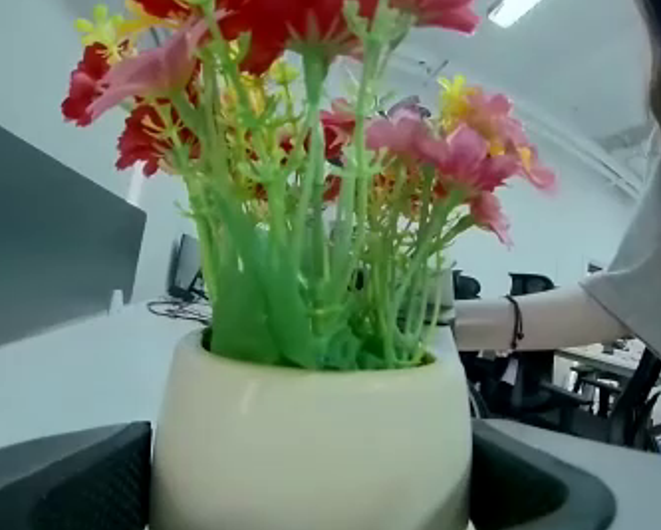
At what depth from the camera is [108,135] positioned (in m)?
0.833

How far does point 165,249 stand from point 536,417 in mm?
1874

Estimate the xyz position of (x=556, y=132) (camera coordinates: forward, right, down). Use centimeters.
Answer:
(263.4, 238.2, -142.4)

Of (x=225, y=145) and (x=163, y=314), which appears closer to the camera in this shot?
(x=225, y=145)

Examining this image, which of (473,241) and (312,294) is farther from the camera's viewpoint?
(473,241)

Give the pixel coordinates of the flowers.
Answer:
[296,76]

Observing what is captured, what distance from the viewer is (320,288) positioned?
2.87 inches

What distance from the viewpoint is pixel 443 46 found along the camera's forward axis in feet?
6.741

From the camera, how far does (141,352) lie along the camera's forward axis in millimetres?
417

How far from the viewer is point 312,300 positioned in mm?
72

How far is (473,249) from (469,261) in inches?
4.19

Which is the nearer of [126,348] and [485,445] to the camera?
[485,445]

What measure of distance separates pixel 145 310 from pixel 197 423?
822 mm

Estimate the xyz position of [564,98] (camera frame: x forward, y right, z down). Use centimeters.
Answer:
(223.8, 219.5, -158.5)

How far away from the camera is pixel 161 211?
1081 mm

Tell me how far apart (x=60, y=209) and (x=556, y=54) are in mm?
3149

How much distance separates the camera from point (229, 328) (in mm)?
73

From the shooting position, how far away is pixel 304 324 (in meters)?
0.071
